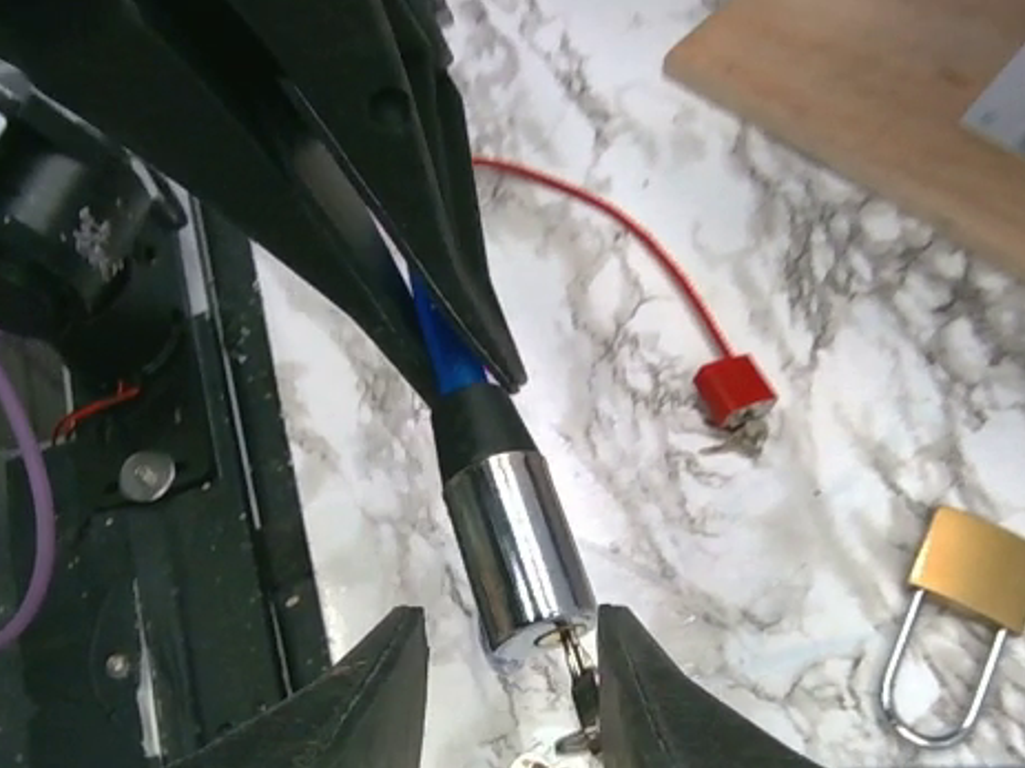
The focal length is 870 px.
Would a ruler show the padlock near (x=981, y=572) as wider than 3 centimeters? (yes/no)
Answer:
Yes
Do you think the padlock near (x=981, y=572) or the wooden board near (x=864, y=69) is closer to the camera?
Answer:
The padlock, by the look of it.
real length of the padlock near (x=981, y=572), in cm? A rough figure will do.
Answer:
It measures roughly 11 centimeters.
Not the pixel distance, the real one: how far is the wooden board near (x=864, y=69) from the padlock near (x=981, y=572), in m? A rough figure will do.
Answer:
Straight line: 0.32 meters.
